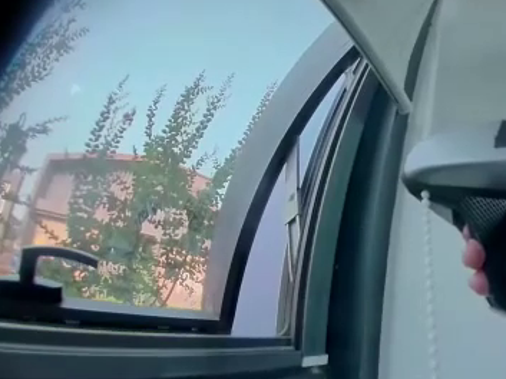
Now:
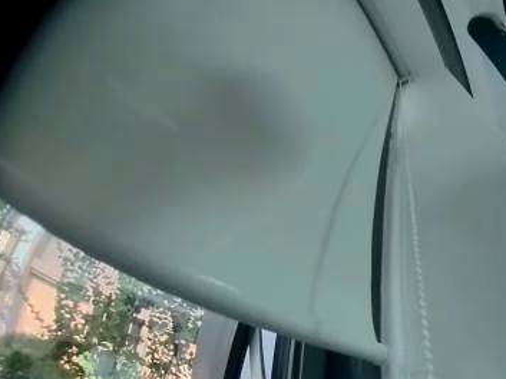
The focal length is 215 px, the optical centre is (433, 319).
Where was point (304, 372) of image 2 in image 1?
[341, 143]
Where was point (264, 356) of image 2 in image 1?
[300, 163]
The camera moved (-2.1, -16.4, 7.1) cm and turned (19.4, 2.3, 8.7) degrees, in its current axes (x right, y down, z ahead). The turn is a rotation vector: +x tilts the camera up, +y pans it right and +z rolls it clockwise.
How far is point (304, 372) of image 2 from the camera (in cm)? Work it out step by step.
Same point in image 1: (341, 143)
Lens distortion: too large to triangulate
Depth ≈ 18.5 cm
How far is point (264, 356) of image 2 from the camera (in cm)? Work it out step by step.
Same point in image 1: (300, 163)
Lens distortion: too large to triangulate
Depth ≈ 24.8 cm
